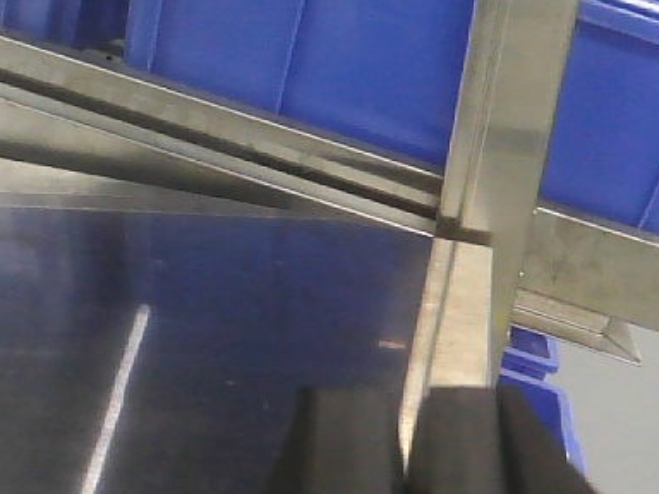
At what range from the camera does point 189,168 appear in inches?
23.92

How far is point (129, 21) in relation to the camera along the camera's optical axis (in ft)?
2.085

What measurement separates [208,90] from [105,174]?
9.6cm

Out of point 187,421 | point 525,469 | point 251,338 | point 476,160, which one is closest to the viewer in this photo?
point 525,469

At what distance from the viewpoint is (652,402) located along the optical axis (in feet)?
5.818

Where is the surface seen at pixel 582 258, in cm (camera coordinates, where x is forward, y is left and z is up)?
(60.3, -18.3, -0.8)

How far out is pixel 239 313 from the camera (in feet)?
1.478

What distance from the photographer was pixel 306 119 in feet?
2.081

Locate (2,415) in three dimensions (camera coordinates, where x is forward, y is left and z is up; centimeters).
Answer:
(35.9, 13.0, -6.7)

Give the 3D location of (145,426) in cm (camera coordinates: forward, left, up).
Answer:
(36.3, 7.5, -7.4)

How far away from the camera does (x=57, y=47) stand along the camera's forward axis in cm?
63.9

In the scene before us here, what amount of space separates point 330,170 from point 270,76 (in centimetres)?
8.3

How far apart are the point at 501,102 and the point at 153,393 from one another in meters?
0.292

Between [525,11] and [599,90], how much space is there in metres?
0.091

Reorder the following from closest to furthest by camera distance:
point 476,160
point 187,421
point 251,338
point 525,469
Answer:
point 525,469 → point 187,421 → point 251,338 → point 476,160

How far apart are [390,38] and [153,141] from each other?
18.3 cm

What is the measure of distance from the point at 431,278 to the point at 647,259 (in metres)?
0.185

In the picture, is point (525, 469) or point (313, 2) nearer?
point (525, 469)

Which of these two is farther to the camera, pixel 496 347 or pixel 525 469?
pixel 496 347

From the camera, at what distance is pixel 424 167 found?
610 mm

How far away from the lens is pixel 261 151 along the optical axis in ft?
2.041

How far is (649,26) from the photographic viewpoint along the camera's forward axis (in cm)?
53.4
